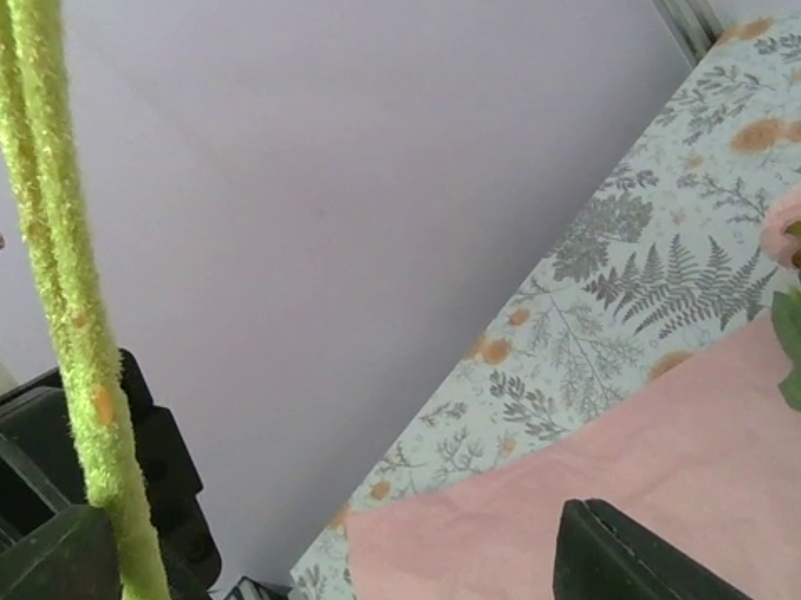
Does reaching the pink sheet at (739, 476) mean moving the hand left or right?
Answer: Right
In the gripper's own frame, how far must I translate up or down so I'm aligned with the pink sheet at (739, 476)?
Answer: Down 0.222 m
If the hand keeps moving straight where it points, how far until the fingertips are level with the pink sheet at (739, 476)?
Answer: ~0.280 m
